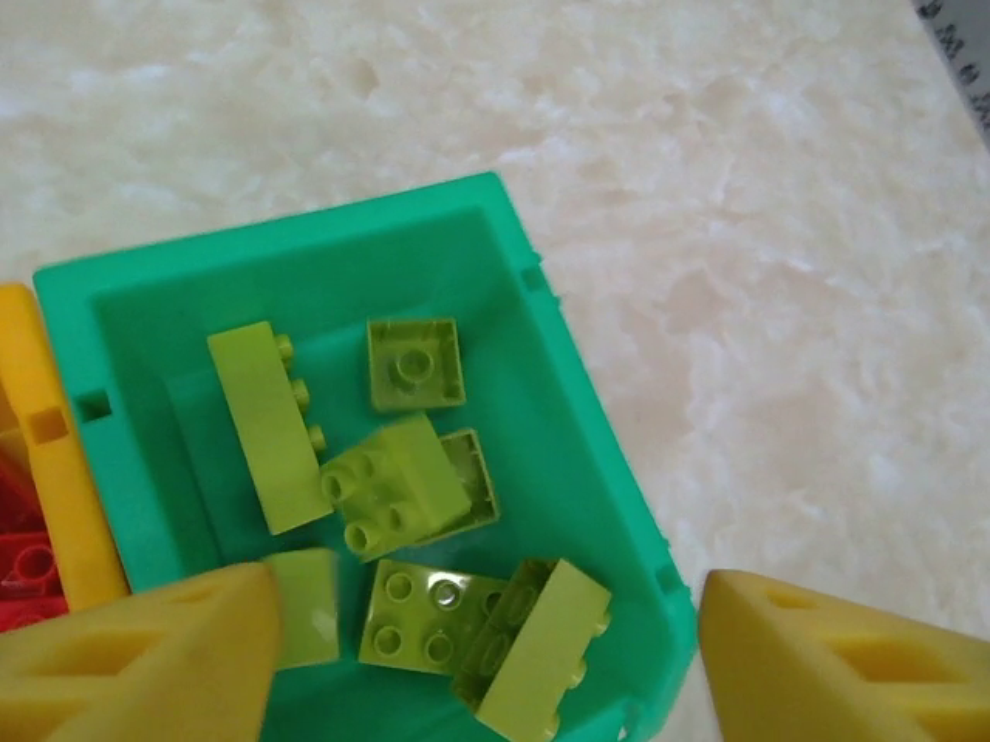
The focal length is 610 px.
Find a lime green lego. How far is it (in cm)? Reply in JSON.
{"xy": [523, 660], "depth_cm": 16.4}
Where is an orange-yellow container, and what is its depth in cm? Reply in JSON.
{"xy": [39, 436], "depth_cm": 13.0}
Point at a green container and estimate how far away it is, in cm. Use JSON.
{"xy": [441, 251], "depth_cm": 18.7}
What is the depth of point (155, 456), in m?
0.148
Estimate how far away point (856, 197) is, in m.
0.330
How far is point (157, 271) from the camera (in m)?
0.143
